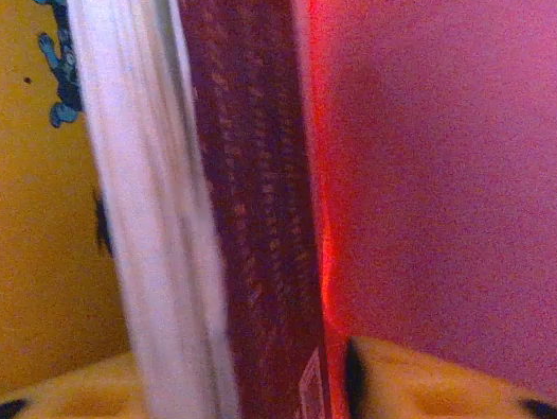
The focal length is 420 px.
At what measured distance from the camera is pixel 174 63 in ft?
0.188

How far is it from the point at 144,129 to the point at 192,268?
20mm

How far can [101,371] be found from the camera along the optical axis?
2.82 inches

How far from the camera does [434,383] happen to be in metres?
0.071

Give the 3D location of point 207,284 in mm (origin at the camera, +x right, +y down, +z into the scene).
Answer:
(-10, 11, 61)

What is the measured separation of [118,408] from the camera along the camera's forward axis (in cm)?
7.0

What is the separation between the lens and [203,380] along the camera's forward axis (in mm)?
61

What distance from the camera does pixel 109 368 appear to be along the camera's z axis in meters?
0.073

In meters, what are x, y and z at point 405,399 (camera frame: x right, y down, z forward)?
(0.020, 0.029, 0.066)

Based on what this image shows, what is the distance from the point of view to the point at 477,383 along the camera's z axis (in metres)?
0.070

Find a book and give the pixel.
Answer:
(247,158)

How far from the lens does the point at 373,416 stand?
0.072 m
